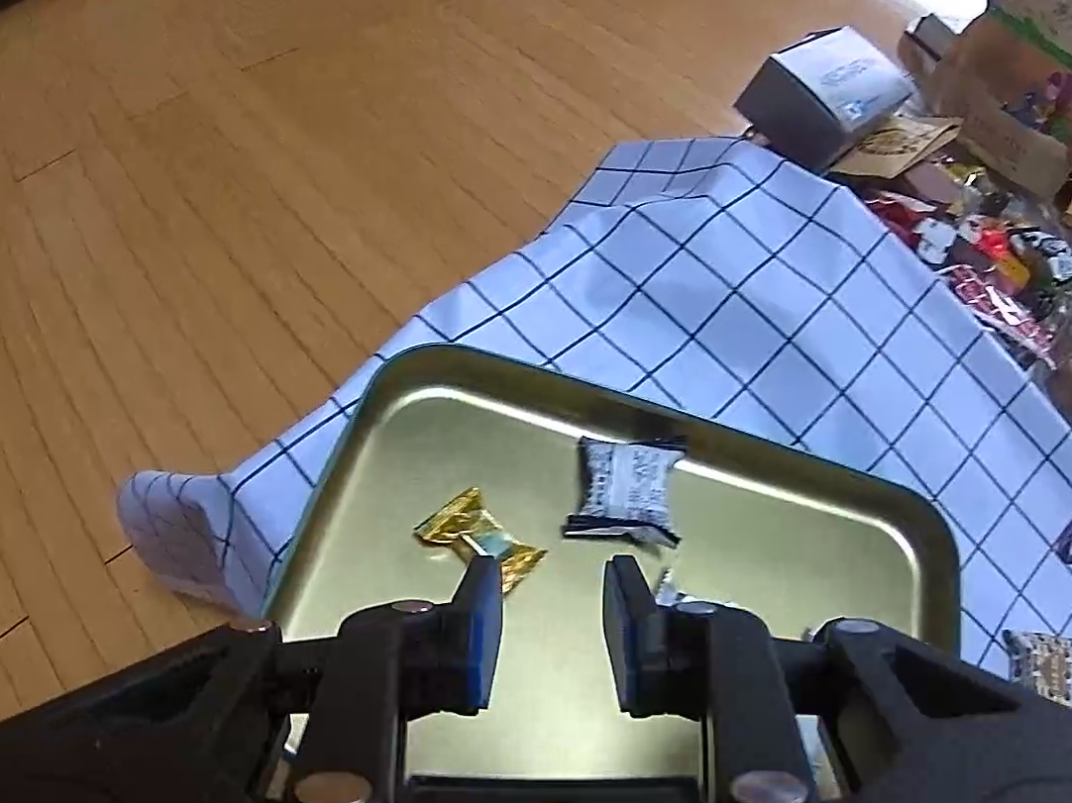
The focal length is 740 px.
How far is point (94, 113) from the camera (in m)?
0.89
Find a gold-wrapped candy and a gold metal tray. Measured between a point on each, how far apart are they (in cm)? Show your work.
Gold-wrapped candy: at (461, 526), depth ~ 32.9 cm
Gold metal tray: at (786, 535), depth ~ 36.1 cm
Difference in the image plane ~ 16.1 cm
Depth difference = 36.1 - 32.9 = 3.2 cm
Straight-line distance = sqrt(difference in the image plane**2 + depth difference**2) = sqrt(16.1**2 + 3.2**2) = 16.4 cm
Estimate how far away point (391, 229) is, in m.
0.84
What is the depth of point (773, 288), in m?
0.40
